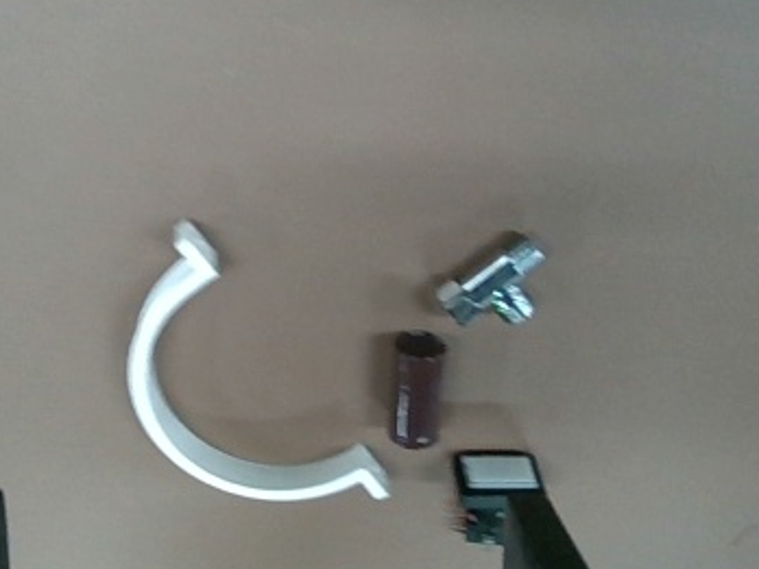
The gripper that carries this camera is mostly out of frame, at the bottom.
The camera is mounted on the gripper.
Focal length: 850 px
How far apart sideways are the gripper tips and the white curved clamp seen at (241, 476), and in what direction?
=> 3.0cm left
What depth would a depth sensor at the camera report for the white curved clamp seen at (241, 476)?
=> 49.8cm
